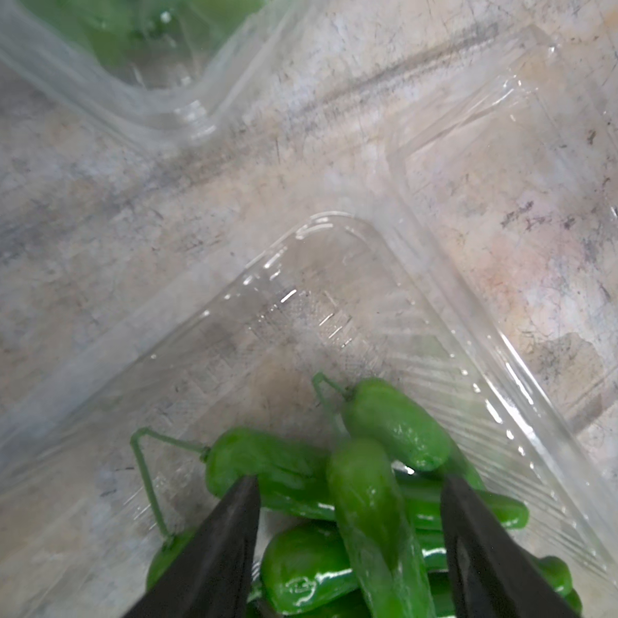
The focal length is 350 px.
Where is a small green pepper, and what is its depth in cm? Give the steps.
Pixel: (373, 522)
Opposite edges: (344, 545), (409, 523)
Apparent size = √((409 − 344)² + (545 − 523)²) = 69 px
True size ≈ 1.9 cm
Depth = focal length × true size ÷ apparent size = 350 × 1.9 ÷ 69 = 9.6 cm
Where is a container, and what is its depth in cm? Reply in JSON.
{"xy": [22, 533], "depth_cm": 11.0}
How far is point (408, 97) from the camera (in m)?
0.142
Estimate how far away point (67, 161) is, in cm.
11.5
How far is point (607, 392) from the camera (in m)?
0.166
